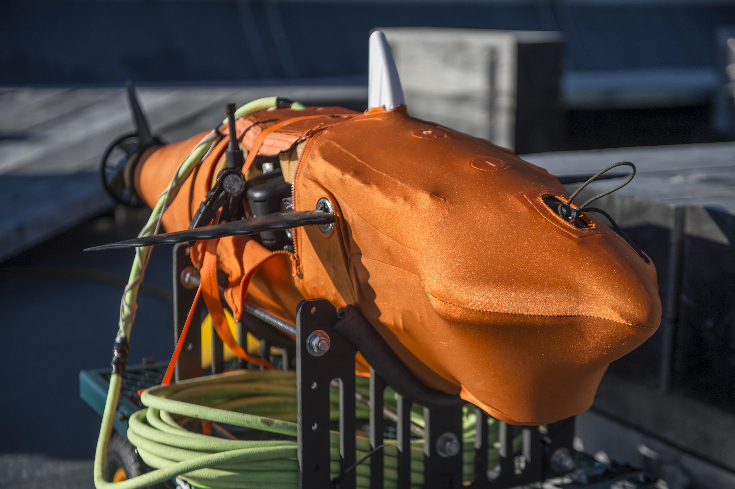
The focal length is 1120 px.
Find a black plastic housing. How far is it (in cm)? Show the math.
Position in the image: (269, 204)
Edges: (266, 173), (274, 250)
Apparent span = √((274 − 266)² + (250 − 173)²) = 77 px
Real span ≈ 10.6 cm
Depth = focal length × real span / apparent span = 1120 × 10.6 / 77 = 154.2 cm
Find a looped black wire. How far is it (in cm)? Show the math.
Position in the image: (583, 207)
Edges: (581, 185), (650, 263)
Apparent span = √((650 − 581)² + (263 − 185)²) = 104 px
Real span ≈ 12.4 cm
Depth = focal length × real span / apparent span = 1120 × 12.4 / 104 = 133.5 cm
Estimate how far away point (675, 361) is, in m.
1.750
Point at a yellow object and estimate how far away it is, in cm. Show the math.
Position in the image: (228, 352)
Edges: (201, 341), (259, 341)
Apparent span = 259 − 201 = 58 px
Real span ≈ 10.6 cm
Depth = focal length × real span / apparent span = 1120 × 10.6 / 58 = 204.7 cm
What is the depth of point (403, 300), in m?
1.386
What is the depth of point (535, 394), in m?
1.352
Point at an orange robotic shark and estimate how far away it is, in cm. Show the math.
Position in the image: (425, 249)
Edges: (153, 147), (642, 341)
Apparent span = √((642 − 153)² + (341 − 147)²) = 526 px
Real span ≈ 64.4 cm
Depth = focal length × real span / apparent span = 1120 × 64.4 / 526 = 137.1 cm
